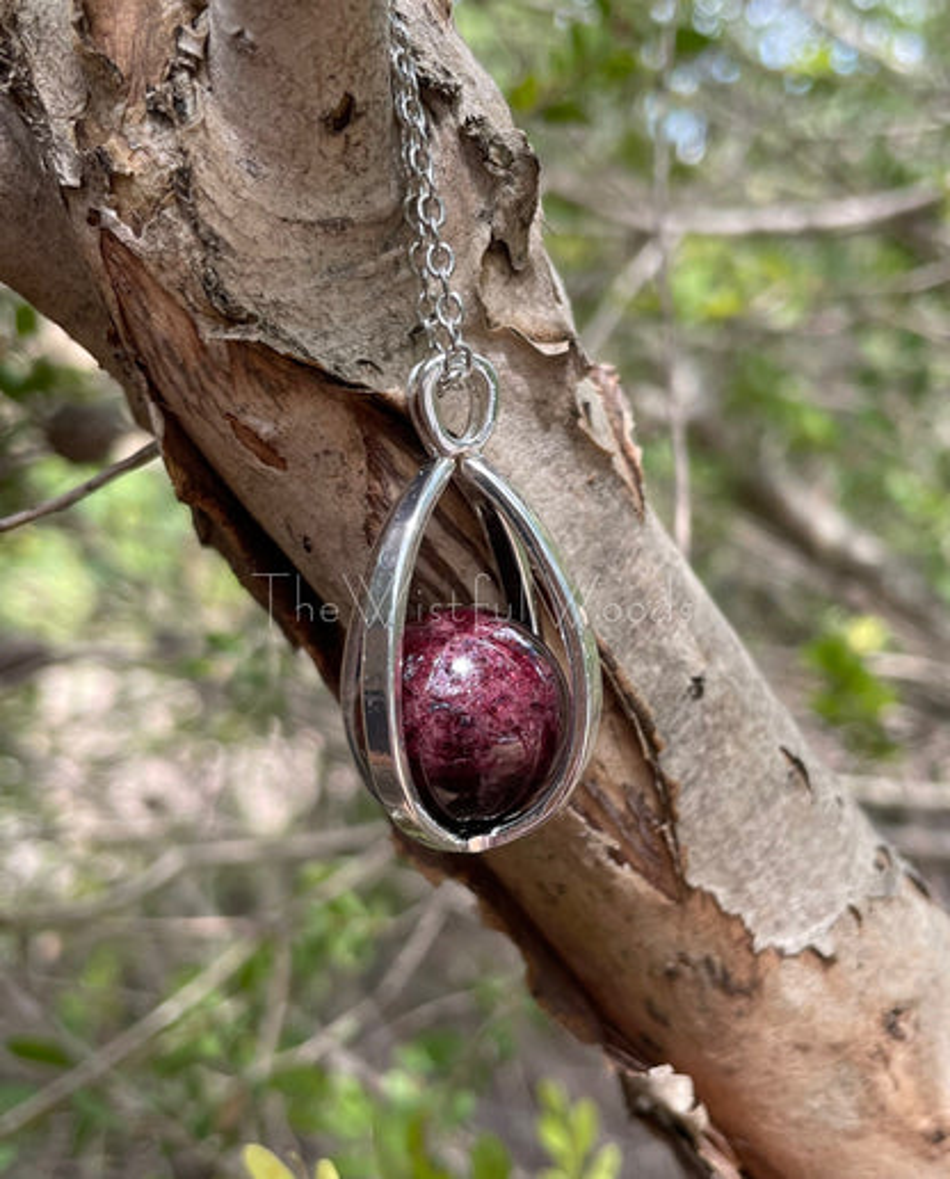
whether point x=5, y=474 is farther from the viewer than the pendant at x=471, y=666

Yes.

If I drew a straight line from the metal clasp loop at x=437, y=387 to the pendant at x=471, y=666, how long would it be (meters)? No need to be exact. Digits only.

0.02

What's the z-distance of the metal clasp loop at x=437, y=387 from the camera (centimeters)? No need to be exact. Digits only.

12

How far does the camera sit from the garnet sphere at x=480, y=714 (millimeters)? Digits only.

120

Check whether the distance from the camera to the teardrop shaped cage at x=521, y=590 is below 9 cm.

No.

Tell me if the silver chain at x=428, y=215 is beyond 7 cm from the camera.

Yes.

